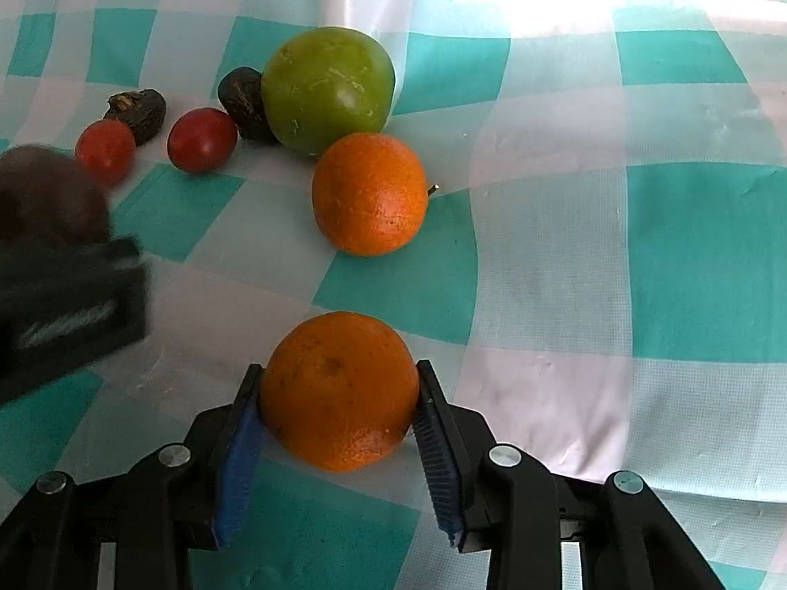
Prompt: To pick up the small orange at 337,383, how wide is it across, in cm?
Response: Approx. 4.1cm.

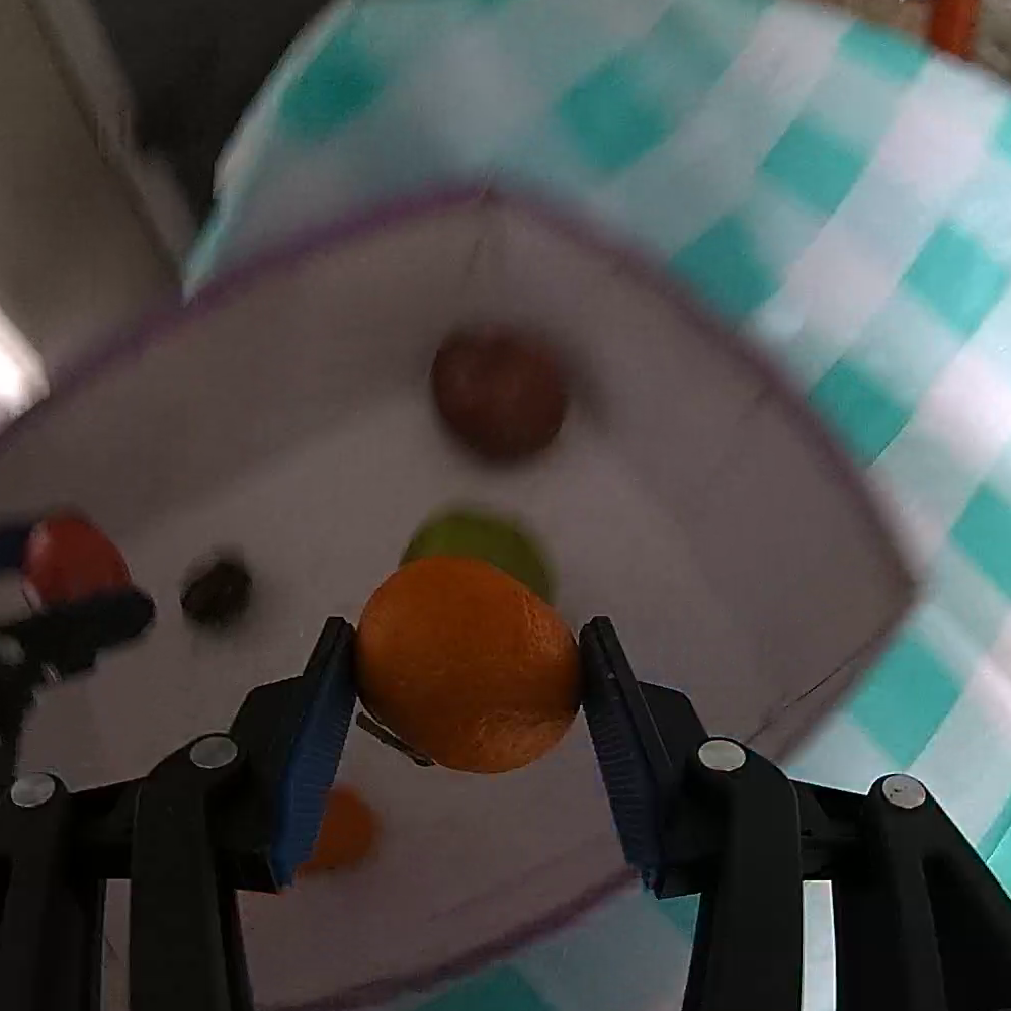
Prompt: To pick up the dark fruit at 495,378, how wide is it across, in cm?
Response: Approx. 5.9cm.

